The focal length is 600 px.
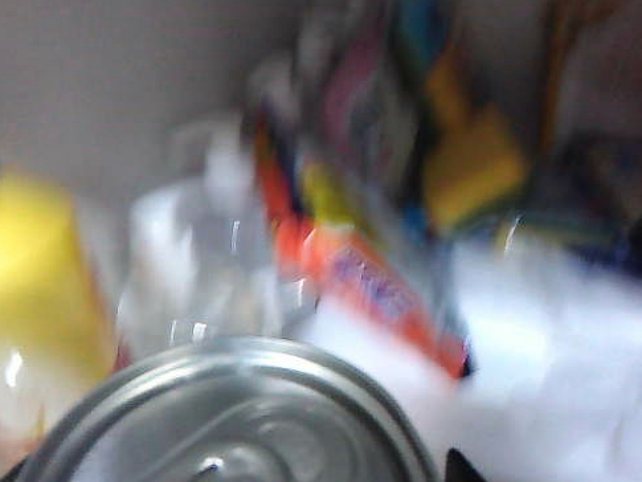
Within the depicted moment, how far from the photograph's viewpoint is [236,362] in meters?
0.104

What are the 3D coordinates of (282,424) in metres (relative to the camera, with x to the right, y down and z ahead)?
(-0.006, 0.030, 0.100)

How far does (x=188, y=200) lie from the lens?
0.286 metres

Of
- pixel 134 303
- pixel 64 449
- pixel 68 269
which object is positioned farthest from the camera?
pixel 134 303

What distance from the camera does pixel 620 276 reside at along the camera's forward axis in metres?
0.383

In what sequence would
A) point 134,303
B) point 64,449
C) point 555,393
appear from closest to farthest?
point 64,449 < point 134,303 < point 555,393

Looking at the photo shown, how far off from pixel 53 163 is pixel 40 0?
0.225 ft

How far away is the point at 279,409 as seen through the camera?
0.101m

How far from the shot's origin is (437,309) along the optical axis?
347mm

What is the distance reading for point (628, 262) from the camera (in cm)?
38.4

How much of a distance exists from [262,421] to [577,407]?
0.284 metres

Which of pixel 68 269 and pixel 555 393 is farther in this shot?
pixel 555 393

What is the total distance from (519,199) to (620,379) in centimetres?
13.1

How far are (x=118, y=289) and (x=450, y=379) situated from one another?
19.5 centimetres

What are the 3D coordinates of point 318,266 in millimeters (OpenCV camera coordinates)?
(-1, 12, 288)

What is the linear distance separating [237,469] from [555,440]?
27.4 centimetres

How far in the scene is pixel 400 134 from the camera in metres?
0.461

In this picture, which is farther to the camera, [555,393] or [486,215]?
[486,215]

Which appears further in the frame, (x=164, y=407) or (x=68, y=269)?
(x=68, y=269)

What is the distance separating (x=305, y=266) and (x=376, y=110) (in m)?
0.183

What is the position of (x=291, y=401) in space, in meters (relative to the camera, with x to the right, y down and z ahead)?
(-0.005, 0.027, 0.102)

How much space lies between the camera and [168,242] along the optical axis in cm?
27.2

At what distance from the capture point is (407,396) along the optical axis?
351mm
